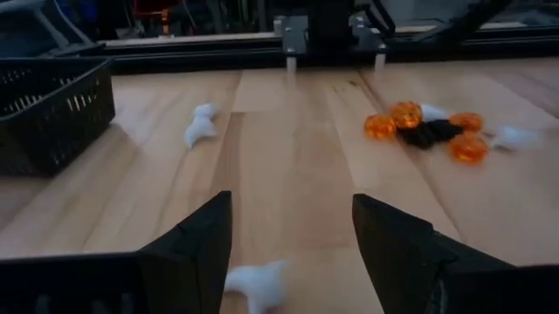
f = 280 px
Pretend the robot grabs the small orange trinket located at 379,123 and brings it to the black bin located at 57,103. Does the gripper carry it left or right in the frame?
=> left
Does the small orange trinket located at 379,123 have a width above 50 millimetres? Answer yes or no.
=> no
